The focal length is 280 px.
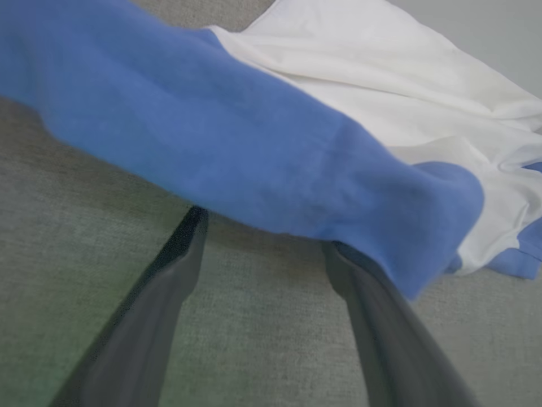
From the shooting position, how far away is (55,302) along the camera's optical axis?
83 millimetres

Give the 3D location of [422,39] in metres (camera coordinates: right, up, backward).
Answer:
(0.138, 0.150, -0.250)

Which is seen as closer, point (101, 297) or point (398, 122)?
point (101, 297)

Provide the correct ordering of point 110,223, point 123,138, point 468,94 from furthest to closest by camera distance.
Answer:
point 468,94, point 110,223, point 123,138

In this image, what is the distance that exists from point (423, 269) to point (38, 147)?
5.50 inches

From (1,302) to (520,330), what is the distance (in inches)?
10.84

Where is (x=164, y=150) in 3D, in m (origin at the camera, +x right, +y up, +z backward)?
(-0.031, 0.016, -0.079)

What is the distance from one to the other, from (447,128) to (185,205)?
0.184 m

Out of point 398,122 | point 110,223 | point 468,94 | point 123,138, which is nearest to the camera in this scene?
point 123,138

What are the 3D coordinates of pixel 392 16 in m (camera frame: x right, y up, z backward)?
(0.104, 0.160, -0.232)

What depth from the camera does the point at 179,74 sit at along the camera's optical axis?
0.254ft

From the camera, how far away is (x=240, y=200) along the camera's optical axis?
0.289ft

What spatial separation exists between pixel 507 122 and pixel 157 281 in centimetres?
30.5

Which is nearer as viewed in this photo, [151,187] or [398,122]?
[151,187]

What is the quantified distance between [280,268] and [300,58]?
0.364 ft

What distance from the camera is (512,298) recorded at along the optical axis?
192 millimetres

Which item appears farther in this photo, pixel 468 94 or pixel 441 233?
pixel 468 94

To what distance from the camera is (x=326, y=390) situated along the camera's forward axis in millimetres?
116

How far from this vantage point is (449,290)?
0.165 metres

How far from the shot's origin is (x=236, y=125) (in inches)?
3.30

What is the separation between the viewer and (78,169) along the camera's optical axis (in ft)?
0.316

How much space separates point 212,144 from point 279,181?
0.078ft

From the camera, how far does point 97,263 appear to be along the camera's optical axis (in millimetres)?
91
